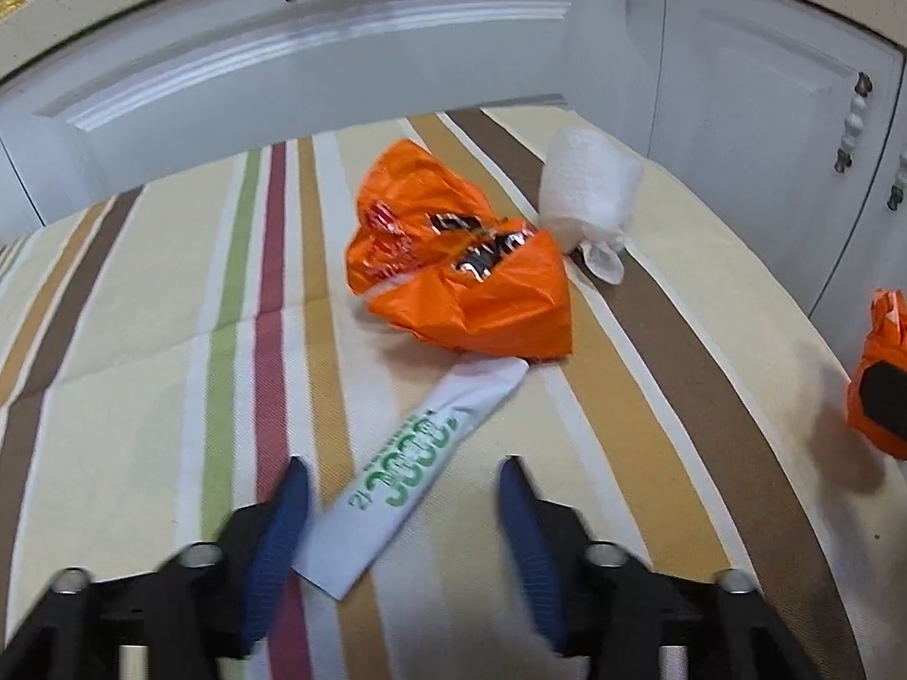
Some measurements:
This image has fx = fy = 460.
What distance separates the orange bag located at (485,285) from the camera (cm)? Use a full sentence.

The depth of the orange bag located at (485,285) is 13.9 cm.

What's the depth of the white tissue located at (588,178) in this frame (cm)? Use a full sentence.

Seen from the camera, the white tissue located at (588,178) lies at a depth of 17.1 cm.

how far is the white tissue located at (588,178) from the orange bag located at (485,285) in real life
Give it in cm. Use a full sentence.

The straight-line distance between the orange bag located at (485,285) and the white tissue located at (588,178) is 8.0 cm.

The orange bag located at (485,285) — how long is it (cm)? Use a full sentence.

At its longest, the orange bag located at (485,285) measures roughly 9.0 cm.

